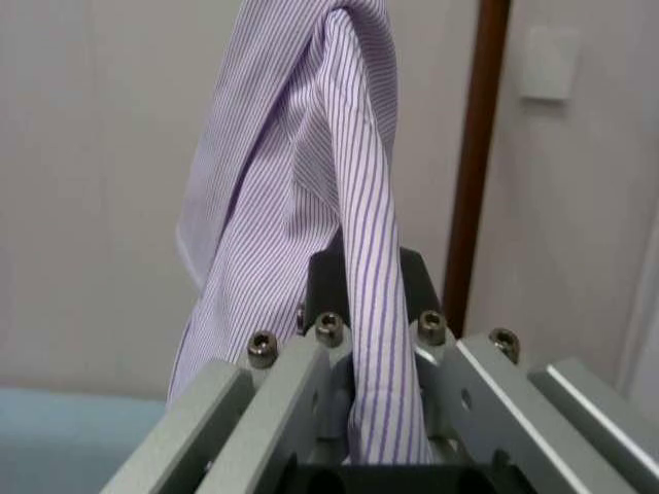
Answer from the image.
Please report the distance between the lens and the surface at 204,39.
584 mm

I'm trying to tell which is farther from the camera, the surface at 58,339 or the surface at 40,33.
the surface at 58,339

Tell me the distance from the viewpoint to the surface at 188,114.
605 mm

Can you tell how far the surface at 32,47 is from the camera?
610 mm

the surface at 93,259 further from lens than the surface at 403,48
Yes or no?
yes

